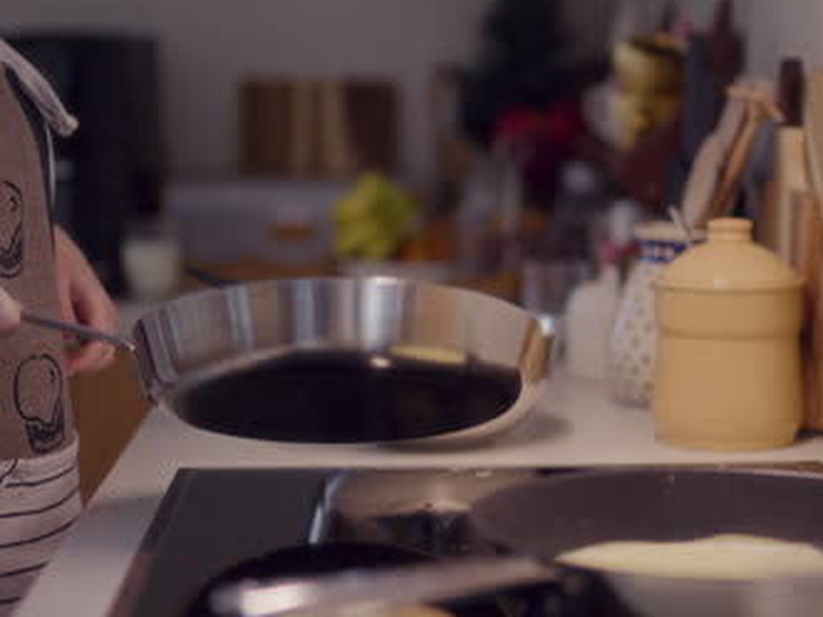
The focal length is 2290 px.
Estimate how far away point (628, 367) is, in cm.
199.4
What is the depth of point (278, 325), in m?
1.78
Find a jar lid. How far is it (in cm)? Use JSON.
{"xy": [730, 263], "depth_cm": 178.7}
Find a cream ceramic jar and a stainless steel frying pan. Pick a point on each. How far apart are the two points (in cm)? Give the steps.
Cream ceramic jar: at (730, 345), depth ≈ 178.8 cm
Stainless steel frying pan: at (345, 363), depth ≈ 179.8 cm
Gap in the image plane ≈ 30.1 cm
Depth gap = 179.8 - 178.8 = 1.0 cm
Straight-line distance = √(gap in the image plane² + depth gap²) = √(30.1² + 1.0²) = 30.1 cm
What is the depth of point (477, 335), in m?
1.78
